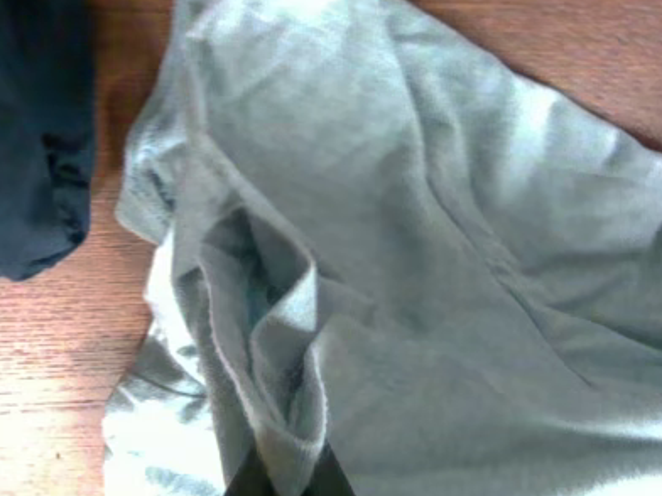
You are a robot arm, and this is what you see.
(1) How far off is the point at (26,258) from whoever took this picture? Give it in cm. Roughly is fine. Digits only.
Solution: 15
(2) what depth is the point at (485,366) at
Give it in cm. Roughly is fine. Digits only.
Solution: 19
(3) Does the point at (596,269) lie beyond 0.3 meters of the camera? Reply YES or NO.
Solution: NO
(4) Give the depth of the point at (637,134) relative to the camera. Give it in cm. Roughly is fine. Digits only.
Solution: 20
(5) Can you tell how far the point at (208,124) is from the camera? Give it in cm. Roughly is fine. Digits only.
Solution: 17
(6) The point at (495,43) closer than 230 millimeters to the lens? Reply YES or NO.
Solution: YES
